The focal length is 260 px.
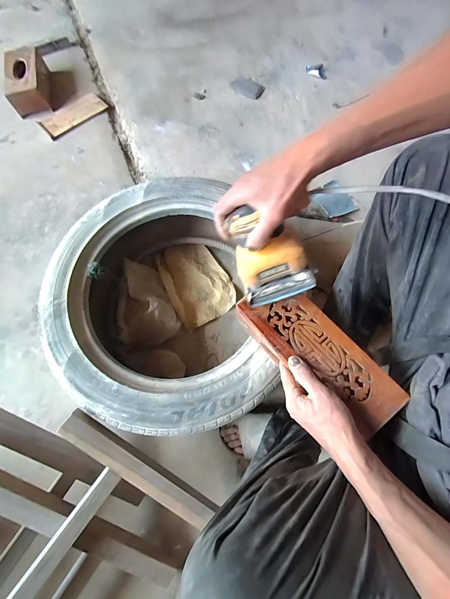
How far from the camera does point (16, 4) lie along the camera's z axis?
1310 mm

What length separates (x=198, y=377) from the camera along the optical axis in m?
0.528

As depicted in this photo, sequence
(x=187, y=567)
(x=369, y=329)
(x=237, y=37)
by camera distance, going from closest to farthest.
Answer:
(x=187, y=567) < (x=369, y=329) < (x=237, y=37)

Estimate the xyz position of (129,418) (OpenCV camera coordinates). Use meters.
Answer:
(-0.178, 0.222, 0.491)

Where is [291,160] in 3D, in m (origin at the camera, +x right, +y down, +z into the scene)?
(0.075, -0.158, 0.298)

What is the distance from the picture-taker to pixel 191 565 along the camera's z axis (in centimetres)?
24.5

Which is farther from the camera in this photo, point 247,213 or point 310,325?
point 310,325

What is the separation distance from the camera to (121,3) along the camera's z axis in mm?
1278

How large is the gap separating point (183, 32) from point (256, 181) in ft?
4.588

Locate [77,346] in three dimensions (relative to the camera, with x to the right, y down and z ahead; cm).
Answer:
(-30.1, 9.7, 54.0)

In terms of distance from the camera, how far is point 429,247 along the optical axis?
395 millimetres

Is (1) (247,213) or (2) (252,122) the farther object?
(2) (252,122)

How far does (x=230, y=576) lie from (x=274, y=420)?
35.9 centimetres

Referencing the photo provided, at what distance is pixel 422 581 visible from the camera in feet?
0.804

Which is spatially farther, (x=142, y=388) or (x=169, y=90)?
(x=169, y=90)

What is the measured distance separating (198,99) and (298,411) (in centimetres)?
118.7

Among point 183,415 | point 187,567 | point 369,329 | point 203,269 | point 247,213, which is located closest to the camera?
point 187,567

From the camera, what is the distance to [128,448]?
514 mm

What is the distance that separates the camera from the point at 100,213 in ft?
2.081

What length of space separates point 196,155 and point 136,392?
0.859 meters

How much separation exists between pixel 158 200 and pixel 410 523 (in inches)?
27.52

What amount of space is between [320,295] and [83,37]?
1584 millimetres

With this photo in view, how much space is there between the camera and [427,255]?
39.8cm
